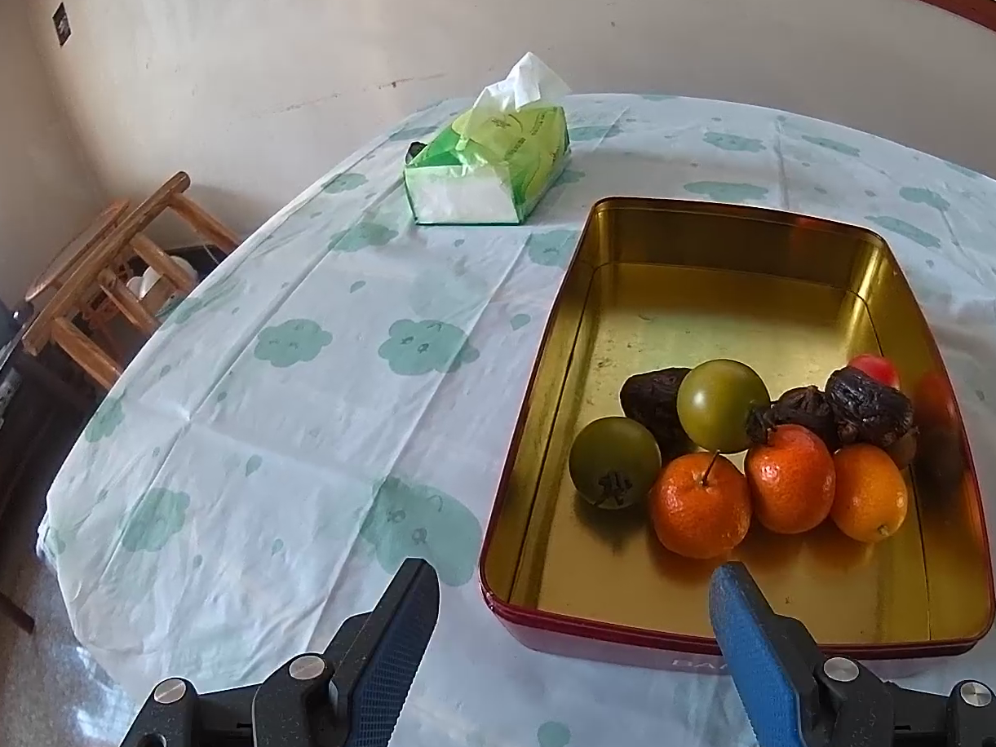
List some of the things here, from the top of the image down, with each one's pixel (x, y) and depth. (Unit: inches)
1. green tissue pack: [494, 163]; 12.3 in
2. gold metal tray: [648, 285]; 11.3 in
3. red fruit: [878, 368]; 8.1 in
4. green round fruit: [715, 400]; 6.8 in
5. dark dried fruit: [650, 400]; 8.1 in
6. dark dried fruit: [807, 407]; 8.0 in
7. dark dried fruit: [865, 409]; 6.7 in
8. green round fruit: [614, 462]; 7.3 in
9. orange tangerine: [792, 478]; 6.6 in
10. orange tangerine: [870, 504]; 6.6 in
11. orange tangerine: [700, 507]; 6.6 in

